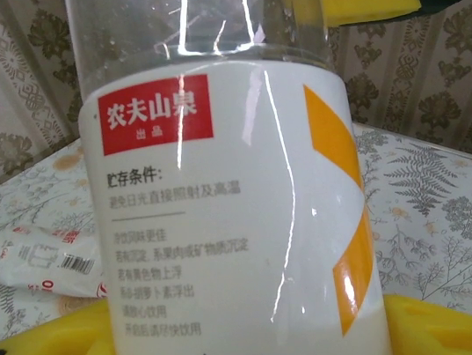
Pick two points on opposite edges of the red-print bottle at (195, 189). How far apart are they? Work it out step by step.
Real size ≈ 5.2 cm
Opposite edges: (94, 206), (358, 162)
Size in the image = √((358 − 94)² + (206 − 162)²) = 268 px
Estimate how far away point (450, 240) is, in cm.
41.8
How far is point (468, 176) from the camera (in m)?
0.498
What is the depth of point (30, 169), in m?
0.541
